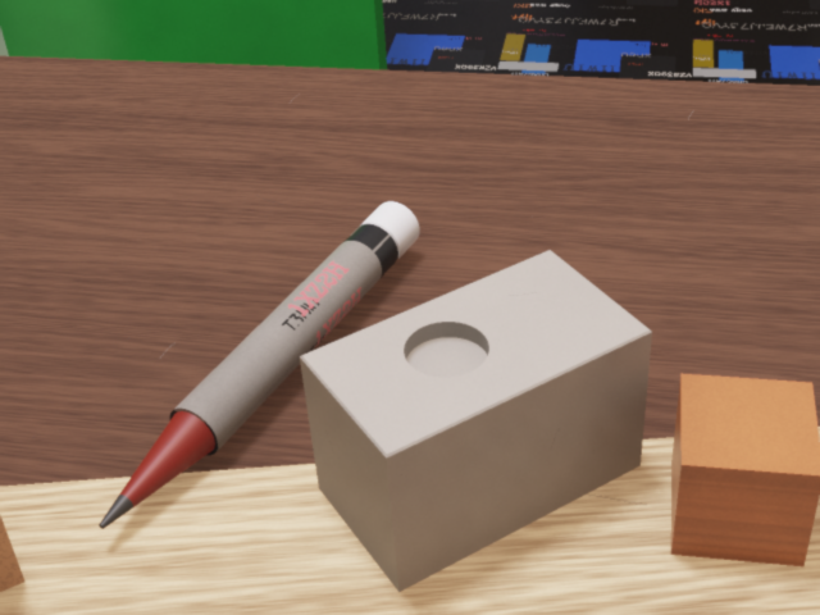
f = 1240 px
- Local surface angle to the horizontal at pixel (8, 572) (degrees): 90
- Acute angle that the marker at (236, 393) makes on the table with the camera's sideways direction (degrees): 60
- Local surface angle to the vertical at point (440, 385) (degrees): 90
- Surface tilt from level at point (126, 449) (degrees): 0
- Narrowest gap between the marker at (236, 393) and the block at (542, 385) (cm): 3
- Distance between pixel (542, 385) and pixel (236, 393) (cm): 9
